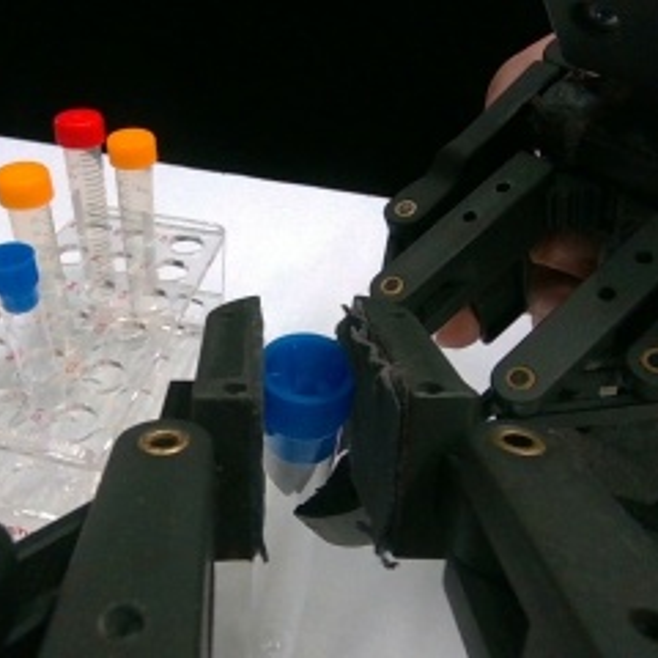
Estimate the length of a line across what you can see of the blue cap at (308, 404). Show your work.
Actual span ≈ 2.4 cm
Endpoints: (308, 335), (308, 461)
Apparent span = 461 - 335 = 126 px
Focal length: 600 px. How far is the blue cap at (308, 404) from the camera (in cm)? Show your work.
Distance from the camera = focal length × actual span / apparent span = 600 × 2.4 / 126 = 11.4 cm
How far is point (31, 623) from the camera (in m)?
0.061
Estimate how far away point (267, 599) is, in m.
0.226
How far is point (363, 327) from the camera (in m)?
0.101
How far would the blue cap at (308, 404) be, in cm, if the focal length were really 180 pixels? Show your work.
Distance from the camera = focal length × actual span / apparent span = 180 × 2.4 / 126 = 3.4 cm
